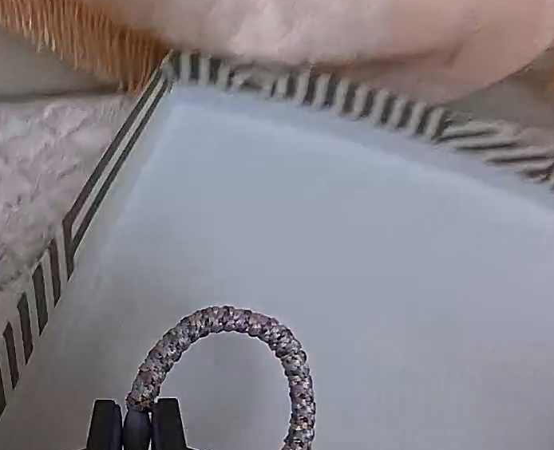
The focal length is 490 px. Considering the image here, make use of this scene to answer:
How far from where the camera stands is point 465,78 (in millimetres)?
276

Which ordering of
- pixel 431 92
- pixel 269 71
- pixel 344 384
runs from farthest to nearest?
pixel 431 92 → pixel 269 71 → pixel 344 384

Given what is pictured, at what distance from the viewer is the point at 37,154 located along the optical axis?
24.9 centimetres

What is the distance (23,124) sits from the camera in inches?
10.83

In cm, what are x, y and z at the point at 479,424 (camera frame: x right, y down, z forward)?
(8.8, 7.6, 17.9)

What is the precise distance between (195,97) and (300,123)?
5.7 cm

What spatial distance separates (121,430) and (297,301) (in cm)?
10.9

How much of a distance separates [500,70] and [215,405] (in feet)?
0.82

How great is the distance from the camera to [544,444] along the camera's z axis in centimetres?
17.7

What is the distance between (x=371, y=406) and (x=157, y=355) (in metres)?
0.09

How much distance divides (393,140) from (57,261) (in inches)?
7.11

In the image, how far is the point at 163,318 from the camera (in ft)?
0.60

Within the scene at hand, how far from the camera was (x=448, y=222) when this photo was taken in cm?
24.3

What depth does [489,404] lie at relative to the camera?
7.29 inches

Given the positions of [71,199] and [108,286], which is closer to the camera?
[108,286]

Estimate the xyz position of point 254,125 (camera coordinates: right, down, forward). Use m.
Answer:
(-0.011, -0.053, 0.262)

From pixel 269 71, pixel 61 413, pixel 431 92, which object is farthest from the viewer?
pixel 431 92

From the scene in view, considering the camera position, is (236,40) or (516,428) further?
(236,40)

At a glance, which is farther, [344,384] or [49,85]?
[49,85]

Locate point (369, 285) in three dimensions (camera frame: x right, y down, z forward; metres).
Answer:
(0.041, 0.025, 0.211)

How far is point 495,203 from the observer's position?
25.8 cm

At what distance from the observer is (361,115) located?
0.25 m

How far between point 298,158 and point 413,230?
0.07 meters
